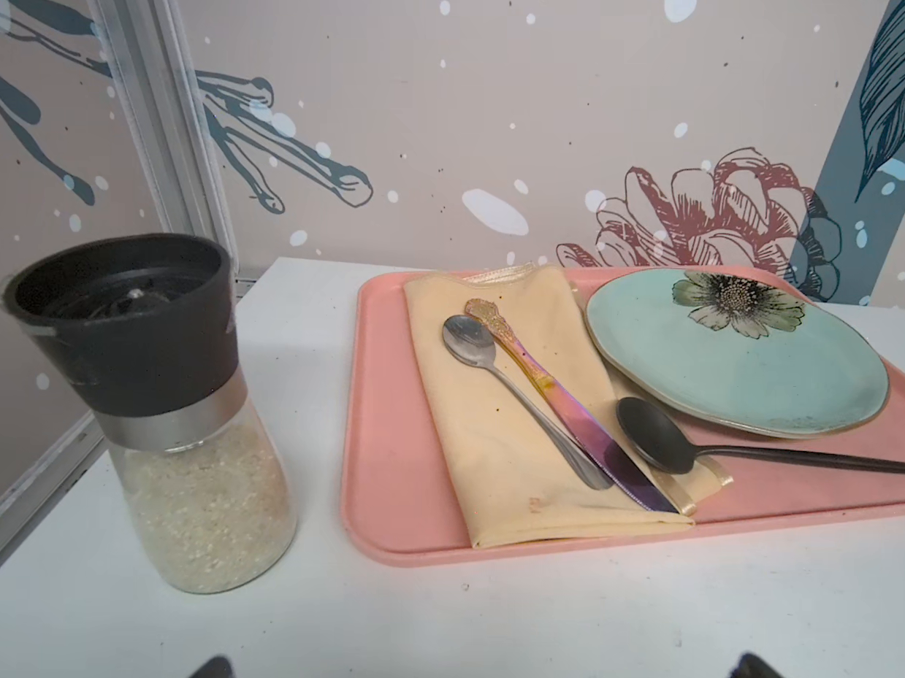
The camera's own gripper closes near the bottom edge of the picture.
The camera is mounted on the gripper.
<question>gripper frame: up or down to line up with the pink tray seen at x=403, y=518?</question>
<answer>It's down in the gripper's frame.</answer>
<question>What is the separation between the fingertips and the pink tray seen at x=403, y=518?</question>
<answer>It measures 0.153 m.</answer>
